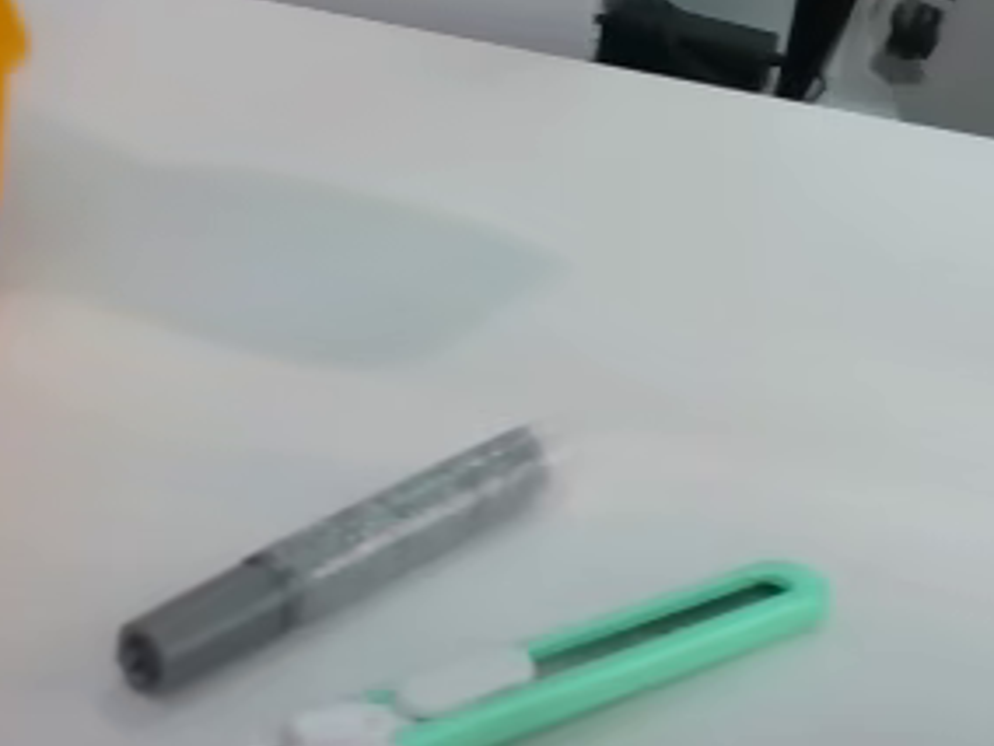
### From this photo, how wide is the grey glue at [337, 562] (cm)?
1.5 centimeters

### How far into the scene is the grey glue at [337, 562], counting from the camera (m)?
0.372 meters

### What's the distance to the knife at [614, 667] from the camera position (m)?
0.358 meters

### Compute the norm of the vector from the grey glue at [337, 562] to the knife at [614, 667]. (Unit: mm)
52 millimeters

